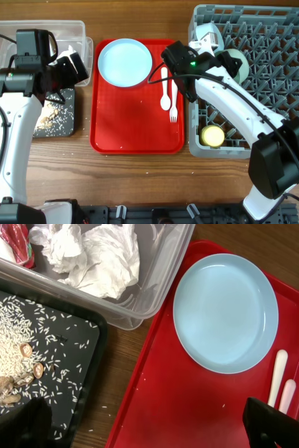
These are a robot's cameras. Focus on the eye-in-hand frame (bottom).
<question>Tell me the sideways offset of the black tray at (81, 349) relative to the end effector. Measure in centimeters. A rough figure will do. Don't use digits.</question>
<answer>left: nine centimetres</answer>
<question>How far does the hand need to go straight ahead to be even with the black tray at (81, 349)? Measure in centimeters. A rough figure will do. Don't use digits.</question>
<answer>seventeen centimetres</answer>
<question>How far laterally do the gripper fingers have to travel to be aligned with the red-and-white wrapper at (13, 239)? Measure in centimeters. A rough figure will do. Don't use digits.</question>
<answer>left: sixteen centimetres</answer>
